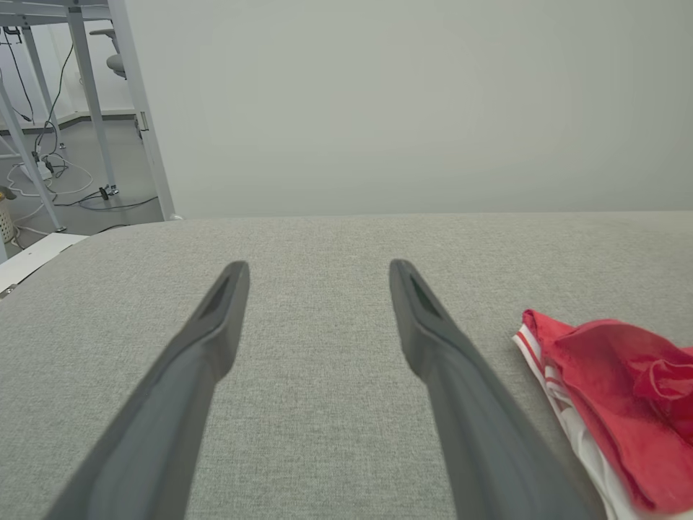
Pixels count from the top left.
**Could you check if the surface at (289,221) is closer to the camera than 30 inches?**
yep

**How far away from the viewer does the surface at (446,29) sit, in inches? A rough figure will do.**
22 inches

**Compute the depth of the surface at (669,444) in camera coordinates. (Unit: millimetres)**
191 millimetres

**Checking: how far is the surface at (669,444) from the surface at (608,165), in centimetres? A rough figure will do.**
64 centimetres

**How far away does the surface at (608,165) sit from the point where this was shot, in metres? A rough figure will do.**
0.68 metres

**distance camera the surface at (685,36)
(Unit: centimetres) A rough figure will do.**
57 centimetres

